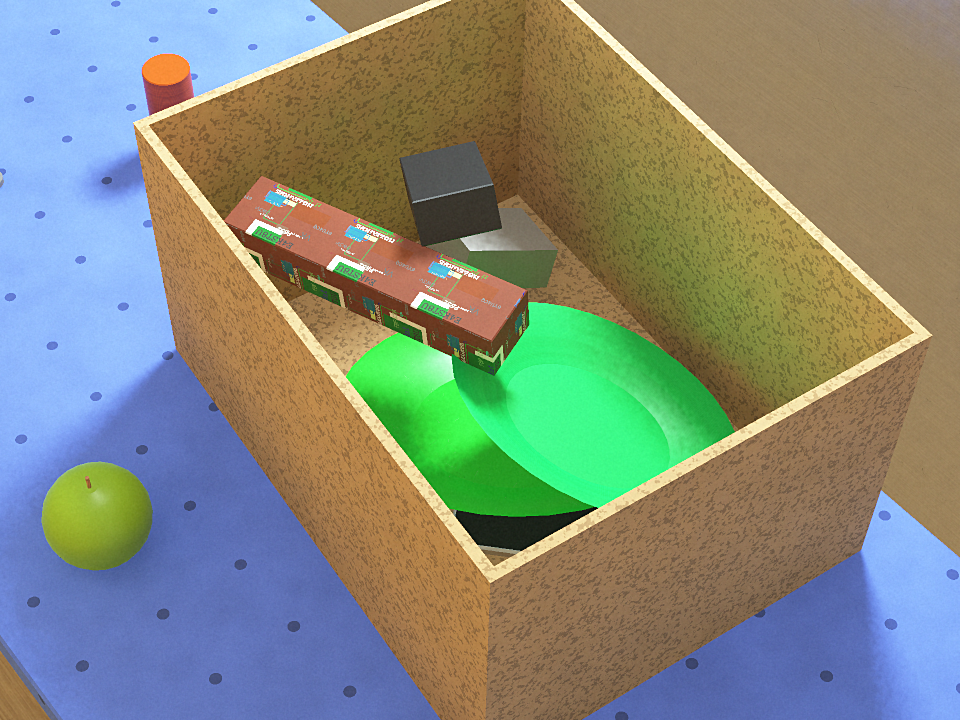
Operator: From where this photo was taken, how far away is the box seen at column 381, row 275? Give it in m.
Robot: Around 1.075 metres.
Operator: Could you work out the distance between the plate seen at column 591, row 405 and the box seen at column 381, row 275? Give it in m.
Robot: It's about 0.163 metres.
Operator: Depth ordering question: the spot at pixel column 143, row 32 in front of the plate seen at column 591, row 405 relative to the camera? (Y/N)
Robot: N
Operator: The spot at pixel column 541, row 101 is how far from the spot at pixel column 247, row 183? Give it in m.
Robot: ~0.226 metres
